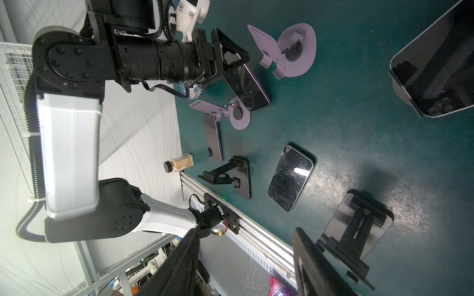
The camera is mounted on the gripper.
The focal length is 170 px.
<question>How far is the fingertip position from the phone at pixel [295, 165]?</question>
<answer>About 28.4 cm</answer>
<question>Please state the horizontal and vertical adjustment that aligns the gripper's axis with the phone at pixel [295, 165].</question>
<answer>Right 11.0 cm; down 11.0 cm</answer>
